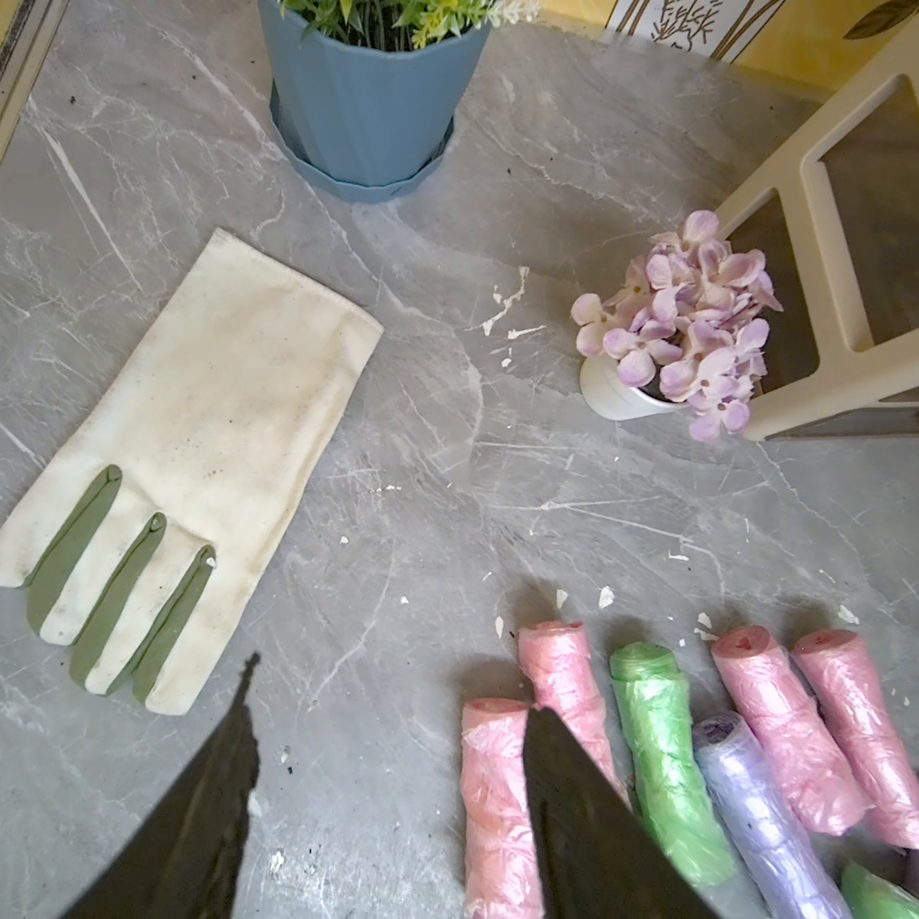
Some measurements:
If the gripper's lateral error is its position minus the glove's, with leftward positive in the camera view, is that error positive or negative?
Negative.
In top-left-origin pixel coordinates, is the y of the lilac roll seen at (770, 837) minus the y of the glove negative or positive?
Positive.
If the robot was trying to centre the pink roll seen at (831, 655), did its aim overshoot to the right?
No.
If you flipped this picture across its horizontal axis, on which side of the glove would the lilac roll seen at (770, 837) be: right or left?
Right.
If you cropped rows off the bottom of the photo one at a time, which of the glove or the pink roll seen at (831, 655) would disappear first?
The pink roll.
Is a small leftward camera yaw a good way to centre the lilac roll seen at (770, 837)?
No.
